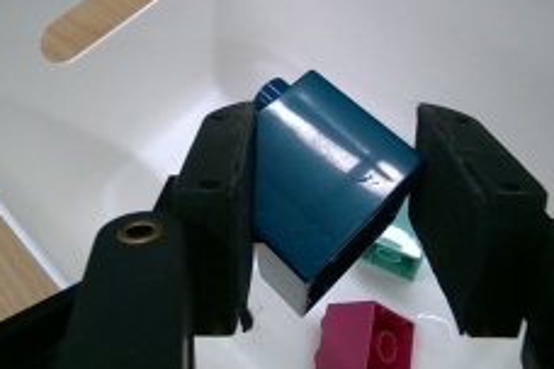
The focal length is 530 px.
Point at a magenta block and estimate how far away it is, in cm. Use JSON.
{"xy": [368, 348], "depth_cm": 22.3}
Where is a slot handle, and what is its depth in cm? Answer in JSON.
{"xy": [110, 5], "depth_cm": 40.9}
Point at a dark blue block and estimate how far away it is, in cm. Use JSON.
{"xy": [331, 180], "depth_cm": 9.4}
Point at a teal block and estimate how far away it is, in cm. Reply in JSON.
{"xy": [392, 254], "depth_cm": 25.9}
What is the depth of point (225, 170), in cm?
7.7
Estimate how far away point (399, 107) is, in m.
0.297
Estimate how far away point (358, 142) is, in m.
0.097
